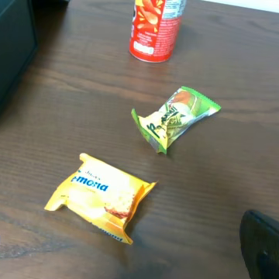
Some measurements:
| L/R of the small red can near (155, 30) w.r.t. gripper | right |
| the green packet near (175, 116) left-right offset from the gripper axis | 6 cm to the right |
| fingertip-to-orange packet near (99, 196) distance | 11 cm |
